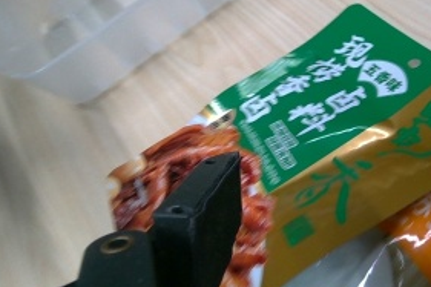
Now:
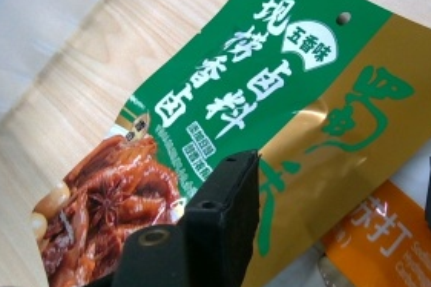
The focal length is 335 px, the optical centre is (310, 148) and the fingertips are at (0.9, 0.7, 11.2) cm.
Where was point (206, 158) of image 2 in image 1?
[287, 150]
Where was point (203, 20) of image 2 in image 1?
[288, 47]
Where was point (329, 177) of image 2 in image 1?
[399, 174]
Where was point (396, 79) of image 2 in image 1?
out of view
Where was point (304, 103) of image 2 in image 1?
[377, 120]
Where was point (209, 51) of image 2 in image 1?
[293, 71]
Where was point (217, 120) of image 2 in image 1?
[298, 122]
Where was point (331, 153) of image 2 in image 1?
[400, 158]
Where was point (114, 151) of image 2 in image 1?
[196, 135]
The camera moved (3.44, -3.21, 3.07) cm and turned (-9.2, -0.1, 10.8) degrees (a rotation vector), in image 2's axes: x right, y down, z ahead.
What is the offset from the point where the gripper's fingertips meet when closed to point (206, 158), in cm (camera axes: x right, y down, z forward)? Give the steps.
In image 1: (287, 150)
Lens distortion: small
Corrected for the turn = (287, 150) rotated by (9.2, 0.1, -10.8) degrees = (283, 100)
Shift in x = 283 − 206 = 77 px
Pixels from centre = 283 − 310 = -27 px
Depth = (focal length × move right − pixels from centre × move ahead) ÷ shift = (335 × 3.44 − (-27) × 3.07) ÷ 77 = (1152.4 − (-82.89)) ÷ 77 = 1235.29 ÷ 77 = 16.0 cm
Right of the camera = (x − centre x) × depth ÷ focal length = (206 − 310) × 16.0 ÷ 335 = -5.0 cm
Down from the camera = (y − centre y) × depth ÷ focal length = (158 − 148) × 16.0 ÷ 335 = 0.5 cm
From the fingertips = (right, down, depth) − fingertips = (-5.0, 0.5, 16.0) − (0.9, 0.7, 11.2) = (-5.9, -0.2, 4.8) cm
Between the fingers? no
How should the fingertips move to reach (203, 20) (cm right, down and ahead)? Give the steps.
In image 1: (288, 47)
Lens distortion: small
Corrected for the turn = (288, 47) rotated by (9.2, 0.1, -10.8) degrees = (262, -8)
Shift in x = 262 − 203 = 59 px
Pixels from centre = 262 − 310 = -48 px
Depth = (focal length × move right − pixels from centre × move ahead) ÷ shift = (335 × 3.44 − (-48) × 3.07) ÷ 59 = (1152.4 − (-147.36)) ÷ 59 = 1299.76 ÷ 59 = 22.0 cm
Right of the camera = (x − centre x) × depth ÷ focal length = (203 − 310) × 22.0 ÷ 335 = -7.0 cm
Down from the camera = (y − centre y) × depth ÷ focal length = (20 − 148) × 22.0 ÷ 335 = -8.4 cm
From the fingertips = (right, down, depth) − fingertips = (-7.0, -8.4, 22.0) − (0.9, 0.7, 11.2) = (-7.9, -9.1, 10.8) cm
Between the fingers? no
